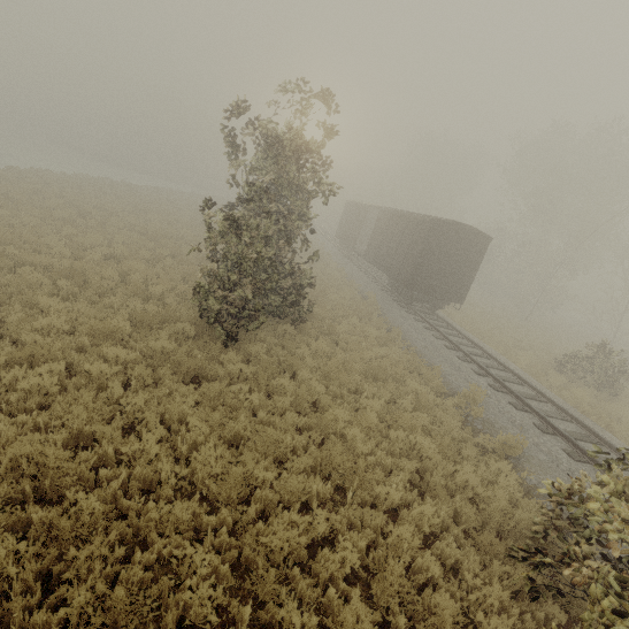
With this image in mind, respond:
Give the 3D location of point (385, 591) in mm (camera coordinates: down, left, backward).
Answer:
(3576, -908, -5009)

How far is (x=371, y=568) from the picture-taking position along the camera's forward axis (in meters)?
5.18

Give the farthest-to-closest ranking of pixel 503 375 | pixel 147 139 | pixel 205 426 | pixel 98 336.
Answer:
pixel 147 139
pixel 503 375
pixel 98 336
pixel 205 426

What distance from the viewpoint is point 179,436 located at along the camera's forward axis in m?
6.18

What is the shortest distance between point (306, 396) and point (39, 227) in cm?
1324

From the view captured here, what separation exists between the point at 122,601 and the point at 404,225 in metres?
20.0

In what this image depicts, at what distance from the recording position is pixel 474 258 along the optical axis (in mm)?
18869

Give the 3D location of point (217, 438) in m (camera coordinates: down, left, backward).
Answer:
(2.25, 1.78, -6.77)

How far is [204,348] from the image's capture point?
9579mm

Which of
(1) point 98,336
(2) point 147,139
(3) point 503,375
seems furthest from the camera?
(2) point 147,139

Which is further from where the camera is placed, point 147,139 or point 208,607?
point 147,139

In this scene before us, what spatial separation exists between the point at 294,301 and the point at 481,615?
29.1 feet

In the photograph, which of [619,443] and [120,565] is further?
[619,443]

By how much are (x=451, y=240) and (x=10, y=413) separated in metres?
18.0

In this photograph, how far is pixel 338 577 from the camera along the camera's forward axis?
503cm

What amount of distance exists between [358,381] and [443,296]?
10697mm

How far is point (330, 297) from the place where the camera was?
18180 mm

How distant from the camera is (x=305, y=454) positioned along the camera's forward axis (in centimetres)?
695

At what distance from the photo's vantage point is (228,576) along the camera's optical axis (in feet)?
15.2

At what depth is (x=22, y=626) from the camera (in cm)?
350

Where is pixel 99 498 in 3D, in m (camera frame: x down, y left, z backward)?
(2.33, 2.75, -4.68)

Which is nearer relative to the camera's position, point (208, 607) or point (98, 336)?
point (208, 607)
